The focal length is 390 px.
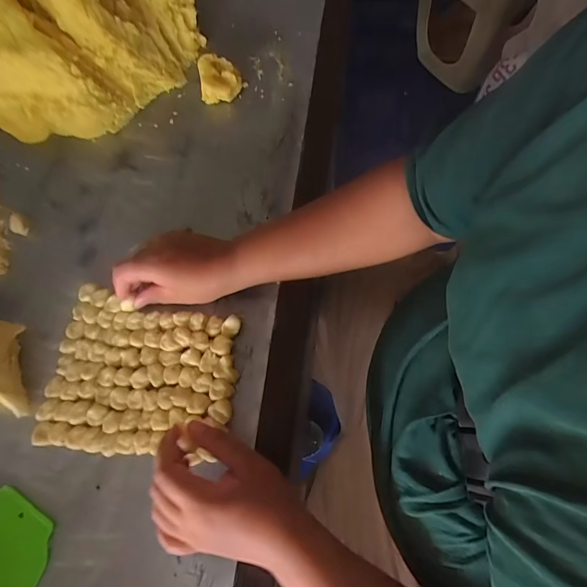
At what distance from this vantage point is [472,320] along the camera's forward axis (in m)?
0.253

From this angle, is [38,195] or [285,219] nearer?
[285,219]

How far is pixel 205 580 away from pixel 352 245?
0.346m

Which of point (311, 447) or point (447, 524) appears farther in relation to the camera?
point (311, 447)

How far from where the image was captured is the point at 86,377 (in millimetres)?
422

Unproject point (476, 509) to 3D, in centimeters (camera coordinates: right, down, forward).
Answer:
(13.3, 15.7, 28.4)

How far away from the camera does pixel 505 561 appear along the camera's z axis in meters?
0.209

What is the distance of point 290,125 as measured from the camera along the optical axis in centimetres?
51.5

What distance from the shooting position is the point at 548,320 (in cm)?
20.1

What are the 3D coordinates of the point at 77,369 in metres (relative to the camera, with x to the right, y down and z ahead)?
(-0.236, 0.082, 0.426)

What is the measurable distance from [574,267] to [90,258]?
1.558 feet

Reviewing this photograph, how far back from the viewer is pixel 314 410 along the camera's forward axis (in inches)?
40.76

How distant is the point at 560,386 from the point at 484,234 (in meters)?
0.109

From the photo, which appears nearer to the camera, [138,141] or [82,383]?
[82,383]

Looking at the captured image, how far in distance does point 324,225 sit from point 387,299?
13.8 cm

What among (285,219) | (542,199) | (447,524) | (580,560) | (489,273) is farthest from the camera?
(285,219)

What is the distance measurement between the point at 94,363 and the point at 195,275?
5.97 inches

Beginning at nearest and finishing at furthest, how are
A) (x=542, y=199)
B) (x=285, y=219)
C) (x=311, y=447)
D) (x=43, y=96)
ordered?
(x=542, y=199) < (x=285, y=219) < (x=43, y=96) < (x=311, y=447)

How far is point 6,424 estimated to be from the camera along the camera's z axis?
1.392 feet

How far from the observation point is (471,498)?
0.938 feet

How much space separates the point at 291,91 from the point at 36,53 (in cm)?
31.4

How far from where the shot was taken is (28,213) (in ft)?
1.621

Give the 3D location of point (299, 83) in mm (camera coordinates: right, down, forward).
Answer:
(8, -291, 543)
